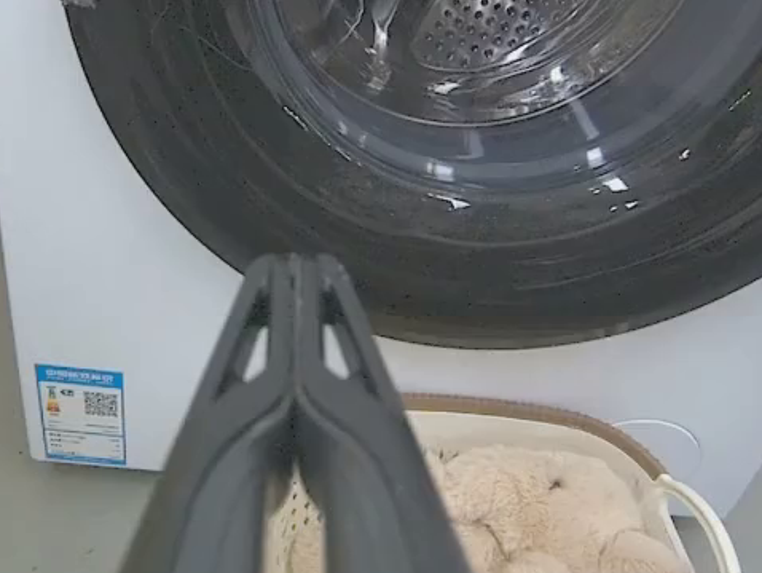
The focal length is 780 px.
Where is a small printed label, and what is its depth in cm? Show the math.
Pixel: (82, 398)
Edge pixels: (40, 414), (123, 414)
Span in the image = 123 - 40 = 83 px
True span ≈ 6.8 cm
Distance = focal length * true span / span in the image = 780 * 6.8 / 83 = 63.9 cm
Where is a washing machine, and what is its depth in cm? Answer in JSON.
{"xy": [648, 47], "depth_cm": 49.7}
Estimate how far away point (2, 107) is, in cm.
48.0
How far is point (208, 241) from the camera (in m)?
0.495
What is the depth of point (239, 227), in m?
0.491
